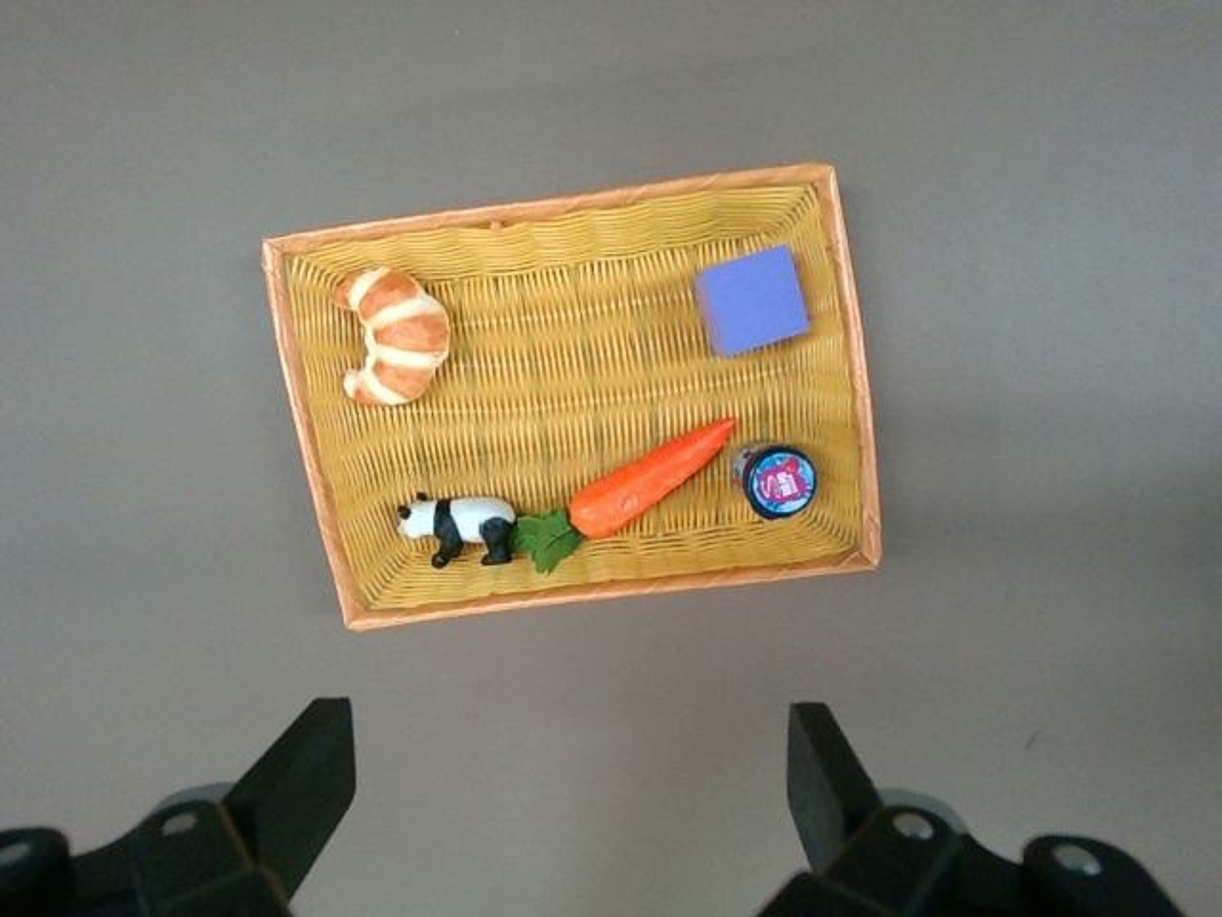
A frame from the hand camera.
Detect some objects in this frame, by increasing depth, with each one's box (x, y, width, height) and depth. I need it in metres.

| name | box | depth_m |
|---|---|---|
| blue block | [695, 246, 115, 109] | 0.501 |
| croissant | [334, 267, 117, 138] | 0.522 |
| orange carrot | [569, 418, 166, 121] | 0.548 |
| panda figurine | [397, 493, 119, 76] | 0.560 |
| yellow wicker basket | [263, 162, 617, 467] | 0.570 |

